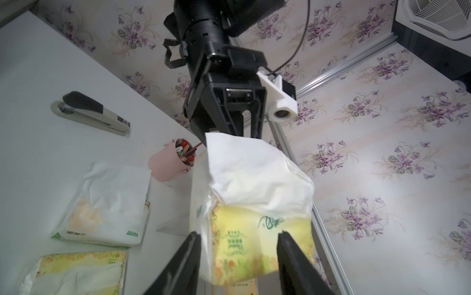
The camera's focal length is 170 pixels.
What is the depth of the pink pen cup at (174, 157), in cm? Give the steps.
Actual size ≈ 10.1 cm
Opposite edges: (166, 144), (185, 173)
Size in pixels = √((185 - 166)² + (173 - 144)²) = 35 px
Distance = focal length · actual size / size in pixels = 170 · 10.1 / 35 = 49.1 cm
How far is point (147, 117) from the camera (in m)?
0.599
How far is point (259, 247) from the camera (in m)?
0.112
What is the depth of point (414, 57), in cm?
62.1
